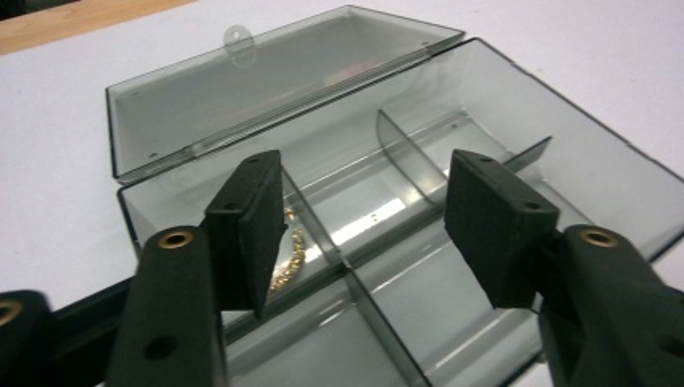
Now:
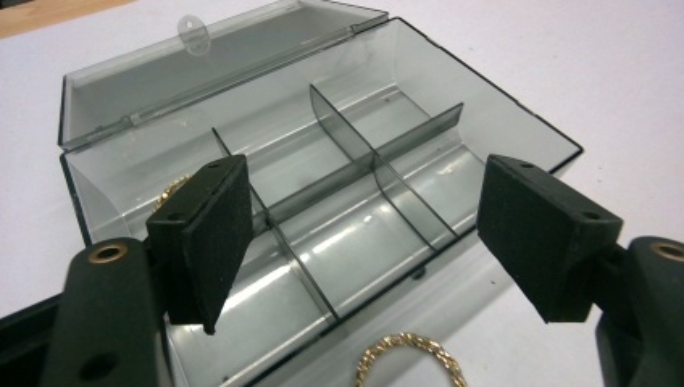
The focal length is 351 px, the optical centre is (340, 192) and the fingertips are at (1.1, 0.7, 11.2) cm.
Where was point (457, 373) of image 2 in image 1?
out of view
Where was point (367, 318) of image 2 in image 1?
out of view
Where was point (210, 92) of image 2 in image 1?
[276, 121]
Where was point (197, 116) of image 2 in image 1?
[260, 145]
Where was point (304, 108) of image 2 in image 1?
[367, 133]
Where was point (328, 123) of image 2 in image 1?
[394, 150]
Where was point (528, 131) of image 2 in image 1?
[634, 172]
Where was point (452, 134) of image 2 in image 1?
[531, 169]
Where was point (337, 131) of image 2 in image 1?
[405, 159]
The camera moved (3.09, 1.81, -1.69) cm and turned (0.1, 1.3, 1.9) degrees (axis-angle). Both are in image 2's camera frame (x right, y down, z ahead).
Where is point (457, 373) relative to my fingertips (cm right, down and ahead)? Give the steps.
In image 1: out of view, so can't triangulate
Depth ≈ 13.7 cm
Right of the camera = (x − centre x) × depth ÷ focal length = (457 − 340) × 13.7 ÷ 351 = 4.6 cm
Down from the camera = (y − centre y) × depth ÷ focal length = (373 − 192) × 13.7 ÷ 351 = 7.1 cm
Offset = (right, down, depth) − fingertips = (4.6, 7.1, 13.7) − (1.1, 0.7, 11.2) = (3.5, 6.4, 2.5) cm
If I closed now, would that point be between the fingertips? no
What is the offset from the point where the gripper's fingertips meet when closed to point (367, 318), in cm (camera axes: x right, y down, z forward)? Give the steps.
In image 1: out of view, so can't triangulate
Depth ≈ 14.0 cm
Right of the camera = (x − centre x) × depth ÷ focal length = (367 − 340) × 14.0 ÷ 351 = 1.1 cm
Down from the camera = (y − centre y) × depth ÷ focal length = (318 − 192) × 14.0 ÷ 351 = 5.0 cm
Offset = (right, down, depth) − fingertips = (1.1, 5.0, 14.0) − (1.1, 0.7, 11.2) = (0.0, 4.3, 2.8) cm
If I closed now, would that point be between the fingertips? no
